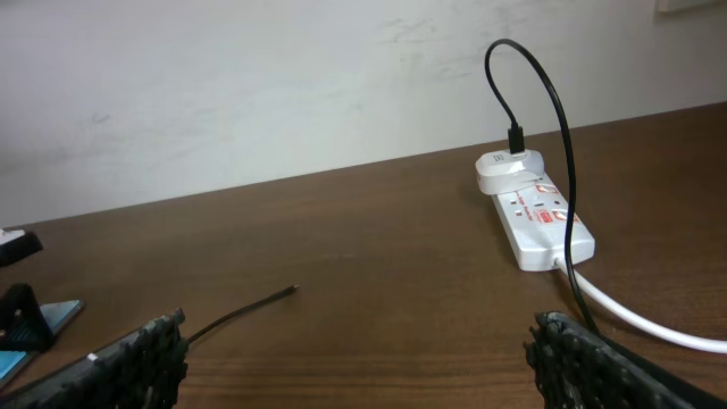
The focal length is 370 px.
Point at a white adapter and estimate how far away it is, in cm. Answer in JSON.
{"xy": [511, 172], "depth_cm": 39.4}
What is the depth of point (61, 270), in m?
0.56
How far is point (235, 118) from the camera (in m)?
0.62
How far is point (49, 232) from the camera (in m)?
0.71
